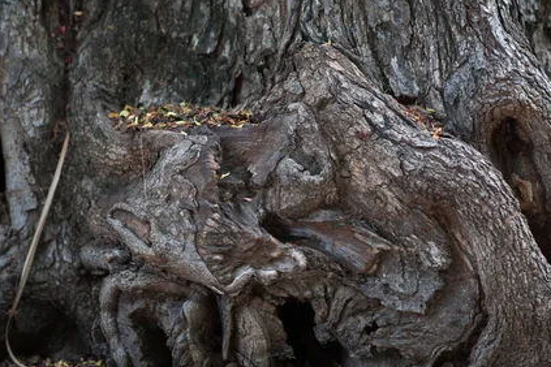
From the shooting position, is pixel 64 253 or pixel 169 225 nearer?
pixel 169 225

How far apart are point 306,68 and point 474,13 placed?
2.28 feet

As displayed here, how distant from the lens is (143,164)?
3.86m

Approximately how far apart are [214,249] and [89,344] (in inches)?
45.5

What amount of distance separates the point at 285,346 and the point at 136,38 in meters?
1.46

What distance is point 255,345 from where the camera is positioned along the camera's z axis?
3.66 m

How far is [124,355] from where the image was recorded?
389cm

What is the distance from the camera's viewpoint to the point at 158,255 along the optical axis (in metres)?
3.56

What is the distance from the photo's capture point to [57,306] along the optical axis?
171 inches

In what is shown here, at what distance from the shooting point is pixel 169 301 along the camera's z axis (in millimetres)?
3787

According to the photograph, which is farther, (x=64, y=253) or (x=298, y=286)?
(x=64, y=253)

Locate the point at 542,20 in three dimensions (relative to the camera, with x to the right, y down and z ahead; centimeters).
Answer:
(116, -71, 422)

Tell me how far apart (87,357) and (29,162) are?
90 cm

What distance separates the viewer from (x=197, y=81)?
13.3 ft

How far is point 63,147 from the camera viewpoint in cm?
432

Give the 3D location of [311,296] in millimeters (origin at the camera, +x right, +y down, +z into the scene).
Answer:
(135, 418, 3623)

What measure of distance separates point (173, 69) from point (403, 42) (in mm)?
978

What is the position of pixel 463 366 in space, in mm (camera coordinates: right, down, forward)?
(695, 678, 3606)

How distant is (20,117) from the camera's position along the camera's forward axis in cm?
431

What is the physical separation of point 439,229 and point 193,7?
4.71 feet
